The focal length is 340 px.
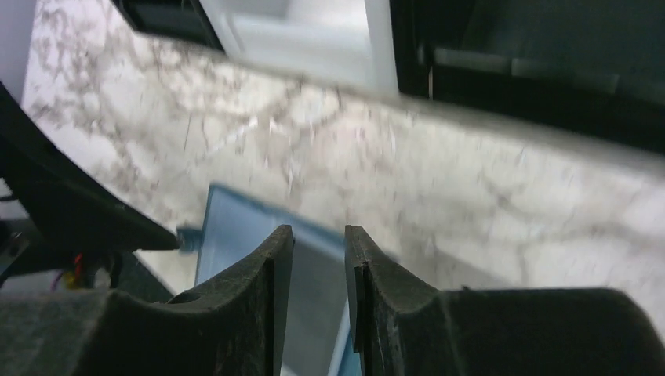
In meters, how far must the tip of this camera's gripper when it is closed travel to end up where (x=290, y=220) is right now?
0.08

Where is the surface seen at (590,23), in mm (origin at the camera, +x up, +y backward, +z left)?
(70, -140, -107)

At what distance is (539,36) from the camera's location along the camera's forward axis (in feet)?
0.49

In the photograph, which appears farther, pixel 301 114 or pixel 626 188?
pixel 301 114

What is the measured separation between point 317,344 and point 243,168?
0.13m

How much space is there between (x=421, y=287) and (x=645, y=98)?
9.2 centimetres

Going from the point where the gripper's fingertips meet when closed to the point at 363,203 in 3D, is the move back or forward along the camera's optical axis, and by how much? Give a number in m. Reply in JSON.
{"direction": "forward", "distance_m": 0.051}

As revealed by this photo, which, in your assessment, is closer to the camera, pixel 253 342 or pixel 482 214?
pixel 253 342

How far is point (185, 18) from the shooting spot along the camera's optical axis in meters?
0.22

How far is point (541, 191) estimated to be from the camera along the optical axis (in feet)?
0.50

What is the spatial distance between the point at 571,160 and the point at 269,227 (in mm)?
175

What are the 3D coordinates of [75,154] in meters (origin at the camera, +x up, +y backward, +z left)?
(0.043, -0.404, 0.312)

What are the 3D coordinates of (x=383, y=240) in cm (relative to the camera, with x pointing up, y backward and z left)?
(-2.8, -19.4, -2.7)

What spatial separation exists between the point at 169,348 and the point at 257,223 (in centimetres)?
19.6

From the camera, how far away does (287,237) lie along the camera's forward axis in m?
0.13

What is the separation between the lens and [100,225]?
0.19 meters

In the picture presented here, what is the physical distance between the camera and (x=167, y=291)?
0.31 meters

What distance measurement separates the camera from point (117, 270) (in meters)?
0.35

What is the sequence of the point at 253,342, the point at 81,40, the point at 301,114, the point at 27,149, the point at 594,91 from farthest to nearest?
1. the point at 81,40
2. the point at 301,114
3. the point at 27,149
4. the point at 594,91
5. the point at 253,342

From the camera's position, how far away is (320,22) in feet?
0.70

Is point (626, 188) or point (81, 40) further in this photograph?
point (81, 40)

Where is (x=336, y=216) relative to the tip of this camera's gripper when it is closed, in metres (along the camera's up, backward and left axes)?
(0.002, -0.061, -0.007)

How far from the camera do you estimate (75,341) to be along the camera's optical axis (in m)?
0.03

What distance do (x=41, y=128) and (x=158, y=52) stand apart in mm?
285

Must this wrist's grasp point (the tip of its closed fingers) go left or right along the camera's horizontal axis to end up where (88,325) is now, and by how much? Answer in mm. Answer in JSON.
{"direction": "left", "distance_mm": 16}

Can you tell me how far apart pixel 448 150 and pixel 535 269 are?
0.225 feet

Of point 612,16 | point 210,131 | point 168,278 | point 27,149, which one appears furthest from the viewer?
point 168,278
